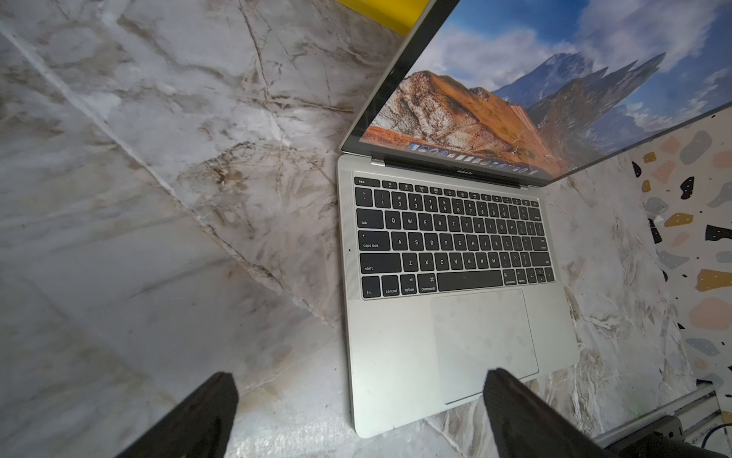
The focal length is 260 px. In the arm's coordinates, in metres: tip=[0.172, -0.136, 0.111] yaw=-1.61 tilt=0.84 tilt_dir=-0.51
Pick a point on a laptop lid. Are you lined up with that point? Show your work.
Laptop lid: at (519, 89)
Going straight down, the gripper lands at: (297, 348)
Offset right in the image ≈ 0.120 m
Offset up in the image ≈ 0.165 m
Image right, in the arm's axes = (cos(yaw), sin(yaw)) = (cos(-1.61), sin(-1.61)) = (-0.039, -0.999)
Image up, in the arm's axes = (-sin(yaw), cos(yaw)) = (0.999, -0.039)
Move = offset right × image right + offset up × image up = 0.120 × (-0.039, -0.999) + 0.165 × (0.999, -0.039) = (0.160, -0.126) m
Goal = tip + move = (0.172, -0.136) + (0.160, -0.126) = (0.332, -0.262) m
Length of the move = √(0.160² + (-0.126)²) = 0.204 m
Lined up (within 0.02 m)? 0.204 ≥ 0.02, so no
